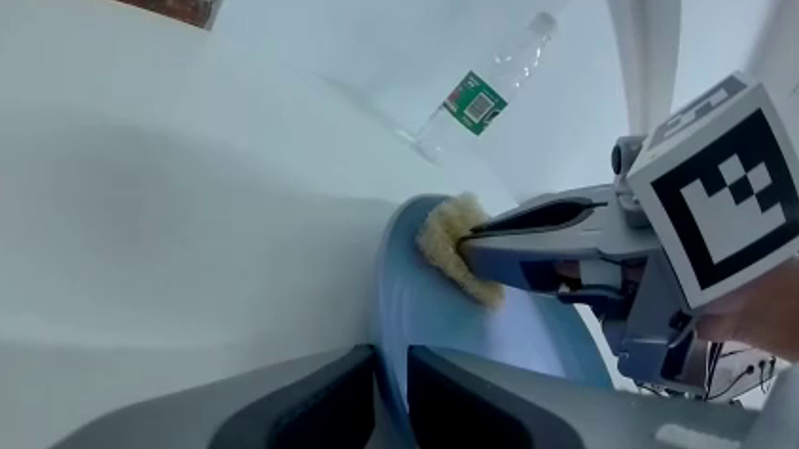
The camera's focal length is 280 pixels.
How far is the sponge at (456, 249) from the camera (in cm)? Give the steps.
Physical size ≈ 6.9 cm
Opposite edges: (446, 199), (465, 292)
Size in pixels = √((465 − 446)² + (292 − 199)²) = 95 px
Depth = focal length × physical size / size in pixels = 280 × 6.9 / 95 = 20.3 cm
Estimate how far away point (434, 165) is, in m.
0.368
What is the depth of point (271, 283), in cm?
12.3
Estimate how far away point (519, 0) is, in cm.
33.2
